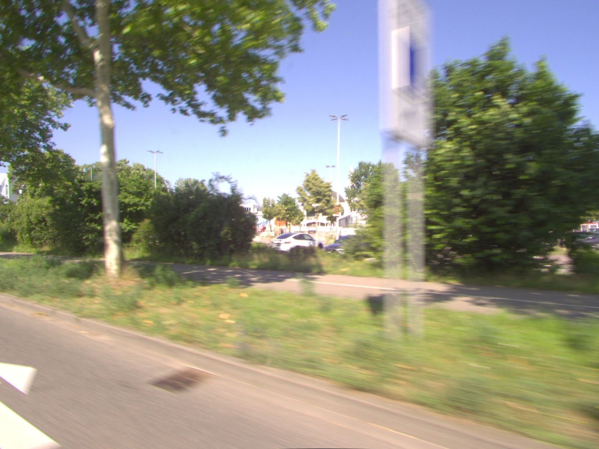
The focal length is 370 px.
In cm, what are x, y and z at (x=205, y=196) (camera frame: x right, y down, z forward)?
(-521, -148, 2088)

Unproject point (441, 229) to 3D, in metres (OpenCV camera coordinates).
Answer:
(4.08, 0.14, 10.31)

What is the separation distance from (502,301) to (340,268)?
6.37 metres

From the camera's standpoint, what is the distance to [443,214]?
10.1m

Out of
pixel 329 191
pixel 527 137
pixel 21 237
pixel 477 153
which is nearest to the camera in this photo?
pixel 527 137

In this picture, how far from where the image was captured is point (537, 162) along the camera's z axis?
9016 millimetres

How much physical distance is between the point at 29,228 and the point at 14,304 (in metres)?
27.2

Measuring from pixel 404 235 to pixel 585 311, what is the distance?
6.11 meters

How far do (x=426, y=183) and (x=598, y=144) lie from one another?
443 cm

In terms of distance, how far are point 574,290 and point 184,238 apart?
692 inches

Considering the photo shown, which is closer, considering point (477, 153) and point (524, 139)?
point (524, 139)

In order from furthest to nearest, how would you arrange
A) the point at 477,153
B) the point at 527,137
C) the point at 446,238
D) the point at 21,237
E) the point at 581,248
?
1. the point at 21,237
2. the point at 581,248
3. the point at 446,238
4. the point at 477,153
5. the point at 527,137

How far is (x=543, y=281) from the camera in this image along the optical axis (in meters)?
9.22

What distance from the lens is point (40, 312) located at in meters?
7.11

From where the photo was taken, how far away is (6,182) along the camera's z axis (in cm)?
7840

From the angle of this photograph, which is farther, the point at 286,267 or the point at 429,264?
the point at 286,267

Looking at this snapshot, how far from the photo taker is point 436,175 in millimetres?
10655

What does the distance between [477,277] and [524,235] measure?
1665 millimetres

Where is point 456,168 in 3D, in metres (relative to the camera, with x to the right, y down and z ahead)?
(4.39, -1.49, 10.05)

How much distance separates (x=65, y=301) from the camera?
24.2 ft

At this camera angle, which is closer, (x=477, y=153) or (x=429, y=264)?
(x=477, y=153)

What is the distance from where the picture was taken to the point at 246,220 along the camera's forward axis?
17.7 metres

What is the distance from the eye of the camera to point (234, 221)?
19.1 metres
